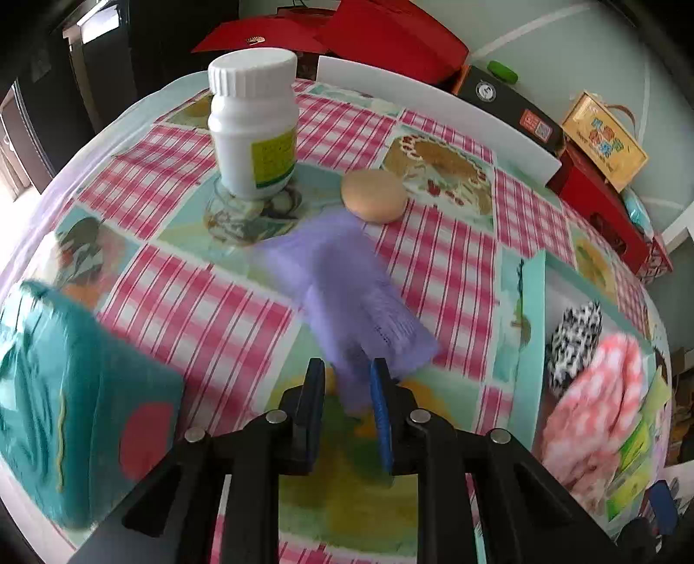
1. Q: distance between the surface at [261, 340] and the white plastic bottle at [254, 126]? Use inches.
about 4.7 inches
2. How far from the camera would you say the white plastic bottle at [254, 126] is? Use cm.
about 11.9 centimeters
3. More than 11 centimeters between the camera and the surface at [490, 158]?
yes
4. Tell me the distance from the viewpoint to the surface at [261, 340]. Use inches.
about 5.4 inches
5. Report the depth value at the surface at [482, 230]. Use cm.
about 20.1 centimeters
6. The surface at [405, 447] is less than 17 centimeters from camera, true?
yes
